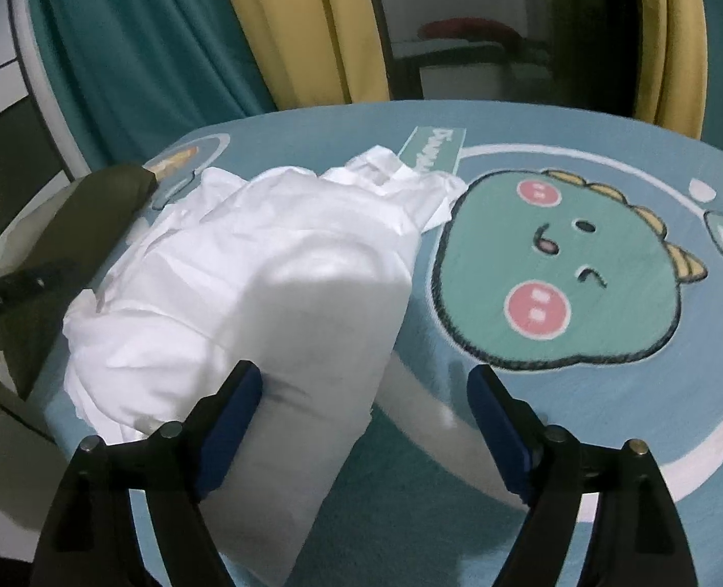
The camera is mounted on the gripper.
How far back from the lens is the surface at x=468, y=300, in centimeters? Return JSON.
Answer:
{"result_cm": 15.8}
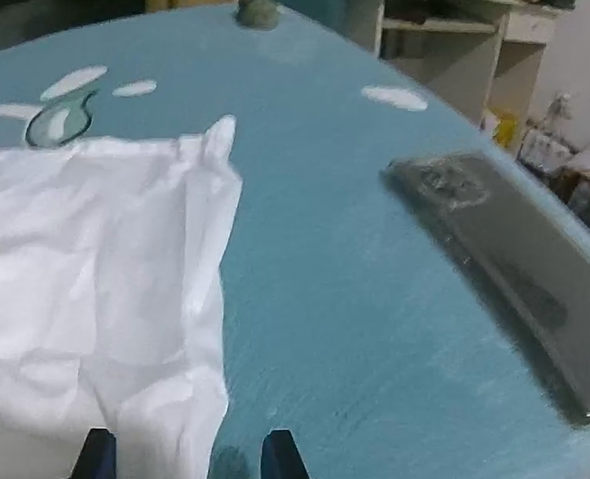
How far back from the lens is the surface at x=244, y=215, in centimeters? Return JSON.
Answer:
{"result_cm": 21.8}
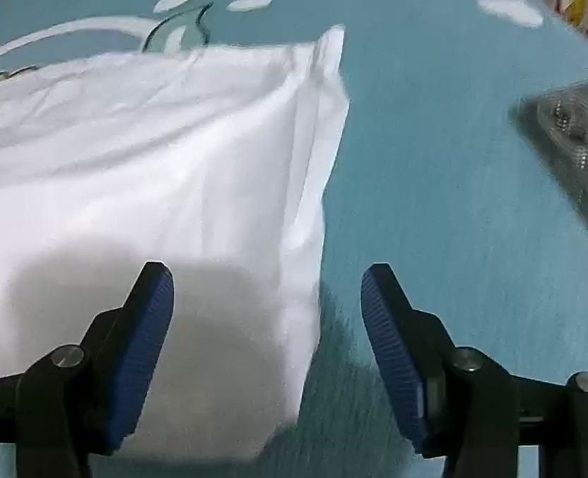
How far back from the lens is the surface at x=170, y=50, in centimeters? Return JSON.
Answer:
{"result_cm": 25.0}
